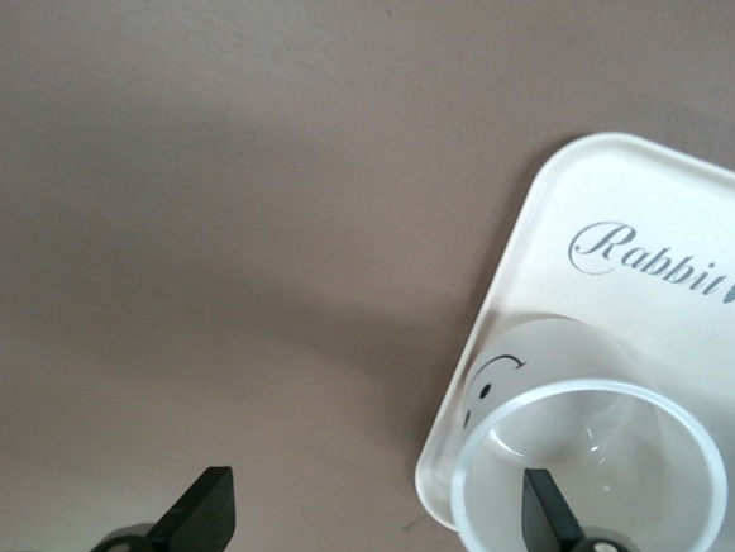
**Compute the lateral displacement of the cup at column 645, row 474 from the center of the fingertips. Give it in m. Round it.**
0.12 m to the right

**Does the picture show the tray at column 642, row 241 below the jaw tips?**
no

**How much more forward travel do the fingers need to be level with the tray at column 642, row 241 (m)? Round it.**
0.07 m

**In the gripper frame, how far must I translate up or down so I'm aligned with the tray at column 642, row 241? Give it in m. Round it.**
0.09 m up

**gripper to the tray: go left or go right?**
right

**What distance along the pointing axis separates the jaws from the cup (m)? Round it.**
0.05 m

